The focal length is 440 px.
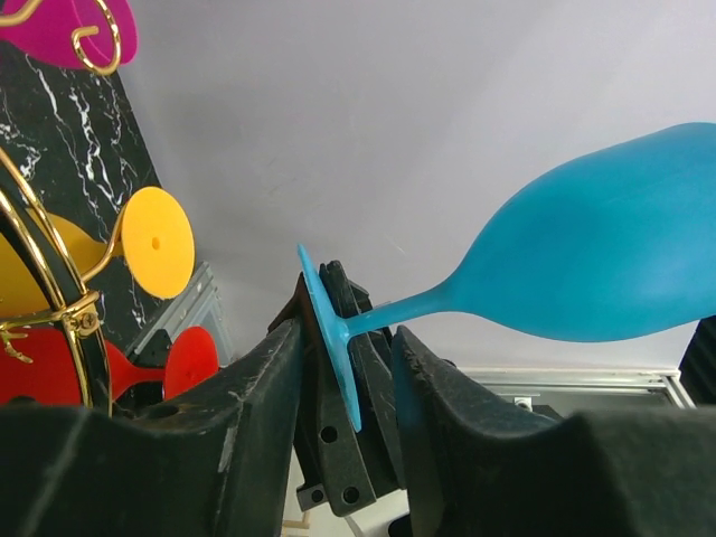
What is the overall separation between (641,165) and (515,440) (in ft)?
0.508

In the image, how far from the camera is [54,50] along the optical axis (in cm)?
40.0

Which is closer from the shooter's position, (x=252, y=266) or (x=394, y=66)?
(x=394, y=66)

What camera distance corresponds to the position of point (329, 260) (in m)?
0.831

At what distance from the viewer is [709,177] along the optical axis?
144 millimetres

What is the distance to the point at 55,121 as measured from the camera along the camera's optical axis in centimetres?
53.6

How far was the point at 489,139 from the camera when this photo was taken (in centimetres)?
65.4

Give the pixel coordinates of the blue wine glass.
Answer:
(604, 251)

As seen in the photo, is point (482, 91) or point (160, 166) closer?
point (482, 91)

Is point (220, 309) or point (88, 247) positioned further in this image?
point (220, 309)

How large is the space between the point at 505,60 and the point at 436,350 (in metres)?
0.574

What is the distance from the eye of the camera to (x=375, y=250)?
0.800 m

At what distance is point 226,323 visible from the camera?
3.182 ft

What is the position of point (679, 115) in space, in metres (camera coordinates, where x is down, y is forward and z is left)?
(-0.216, 0.600, -0.458)

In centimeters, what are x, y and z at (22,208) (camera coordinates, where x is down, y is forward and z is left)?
(-2.7, 18.8, 14.2)

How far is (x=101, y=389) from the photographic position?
0.701 ft

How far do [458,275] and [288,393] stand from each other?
0.097 metres

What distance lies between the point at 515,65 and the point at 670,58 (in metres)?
0.195
